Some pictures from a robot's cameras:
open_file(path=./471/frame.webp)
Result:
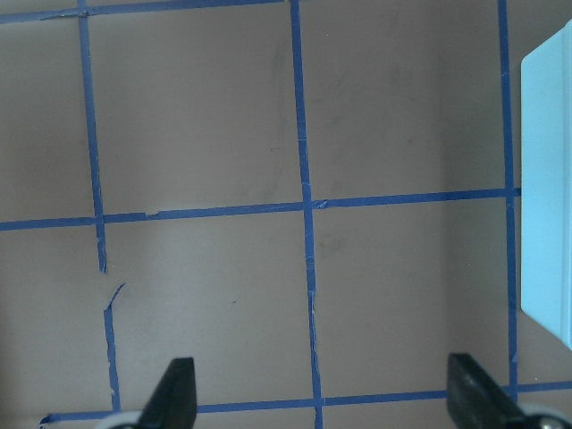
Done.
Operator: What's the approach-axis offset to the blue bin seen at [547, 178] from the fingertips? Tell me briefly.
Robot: 27.3 cm more.
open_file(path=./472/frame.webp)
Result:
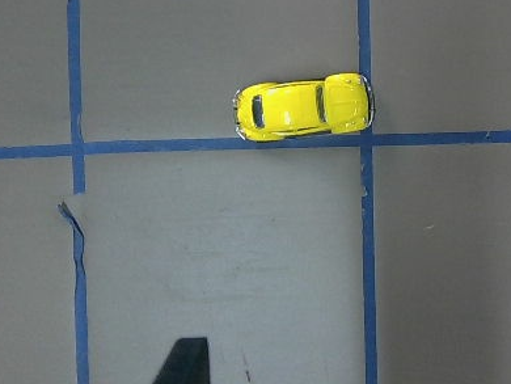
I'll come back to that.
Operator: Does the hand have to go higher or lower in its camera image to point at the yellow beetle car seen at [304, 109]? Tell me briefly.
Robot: Up, in the image.
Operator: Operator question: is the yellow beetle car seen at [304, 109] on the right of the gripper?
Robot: No.
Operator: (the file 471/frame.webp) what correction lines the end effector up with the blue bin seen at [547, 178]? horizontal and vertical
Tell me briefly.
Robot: Just 25.5 cm to the right and 7.1 cm up.
